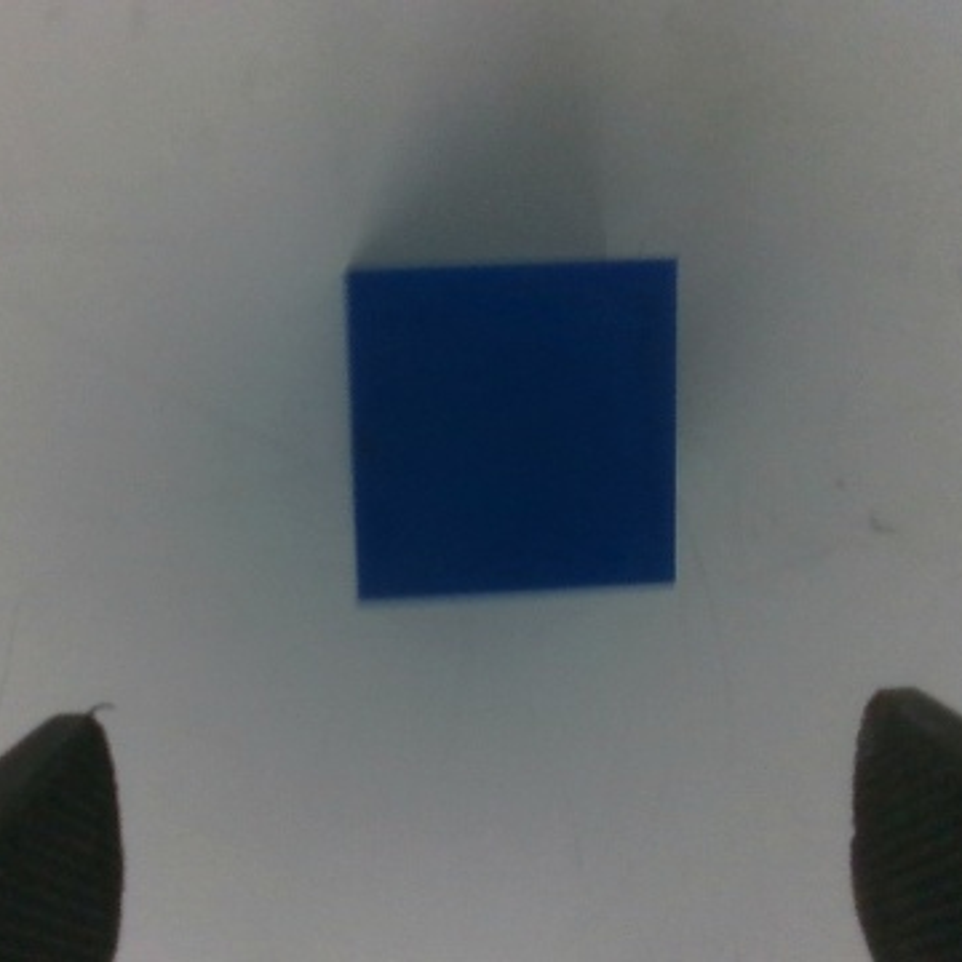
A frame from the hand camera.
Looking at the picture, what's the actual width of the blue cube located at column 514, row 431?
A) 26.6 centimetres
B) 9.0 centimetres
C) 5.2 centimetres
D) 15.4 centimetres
C
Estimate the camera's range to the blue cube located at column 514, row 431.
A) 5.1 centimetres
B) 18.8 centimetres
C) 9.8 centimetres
B
